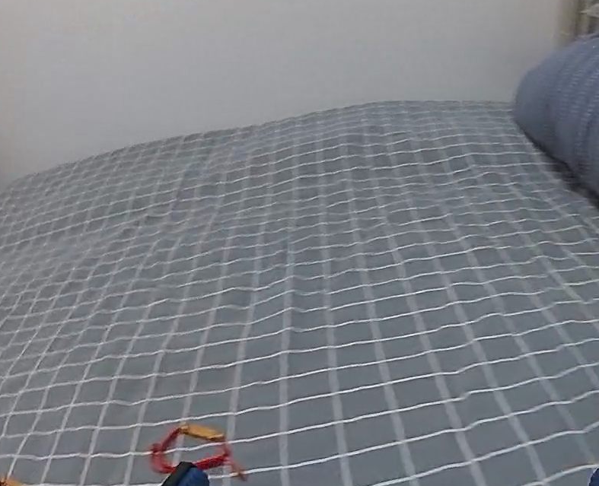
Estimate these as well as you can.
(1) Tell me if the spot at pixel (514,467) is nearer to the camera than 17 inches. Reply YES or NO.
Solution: YES
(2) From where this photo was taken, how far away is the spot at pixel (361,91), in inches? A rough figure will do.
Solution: about 44 inches
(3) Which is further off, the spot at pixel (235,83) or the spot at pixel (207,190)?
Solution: the spot at pixel (235,83)
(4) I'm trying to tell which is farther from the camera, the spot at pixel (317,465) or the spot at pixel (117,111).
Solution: the spot at pixel (117,111)
